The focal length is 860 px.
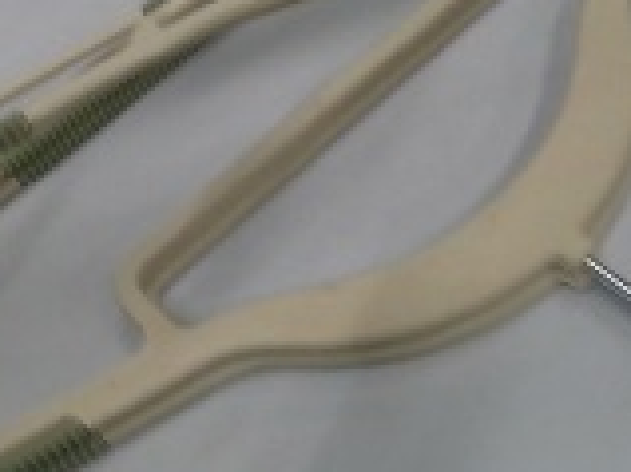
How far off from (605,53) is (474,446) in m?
0.105

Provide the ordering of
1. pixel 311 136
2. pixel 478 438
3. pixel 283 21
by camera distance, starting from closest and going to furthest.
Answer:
pixel 478 438 → pixel 311 136 → pixel 283 21

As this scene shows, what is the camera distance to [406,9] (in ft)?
0.784

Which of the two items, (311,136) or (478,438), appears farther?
(311,136)

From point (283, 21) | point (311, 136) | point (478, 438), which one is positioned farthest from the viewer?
point (283, 21)

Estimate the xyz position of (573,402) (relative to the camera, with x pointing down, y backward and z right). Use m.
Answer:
(0.034, -0.179, 0.051)

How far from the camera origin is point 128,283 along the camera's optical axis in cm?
20.2

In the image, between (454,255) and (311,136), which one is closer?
(454,255)

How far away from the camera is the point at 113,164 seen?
22.3 centimetres

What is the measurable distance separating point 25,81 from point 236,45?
2.44 inches

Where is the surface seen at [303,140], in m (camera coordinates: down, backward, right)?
(-0.024, -0.218, -0.004)

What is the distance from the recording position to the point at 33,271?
0.684ft

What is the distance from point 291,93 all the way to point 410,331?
0.250 ft

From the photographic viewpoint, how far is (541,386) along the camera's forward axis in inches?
7.12

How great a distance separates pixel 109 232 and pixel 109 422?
0.170ft

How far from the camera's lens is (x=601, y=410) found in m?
0.177

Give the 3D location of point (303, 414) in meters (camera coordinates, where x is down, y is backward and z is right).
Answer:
(0.038, -0.183, -0.003)

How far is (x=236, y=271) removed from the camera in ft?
0.664

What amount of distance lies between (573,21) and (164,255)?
0.398 ft

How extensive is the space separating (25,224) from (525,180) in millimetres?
124

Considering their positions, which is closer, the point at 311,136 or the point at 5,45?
the point at 311,136

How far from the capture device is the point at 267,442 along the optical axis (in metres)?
0.180

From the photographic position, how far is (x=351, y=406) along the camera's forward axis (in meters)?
0.182
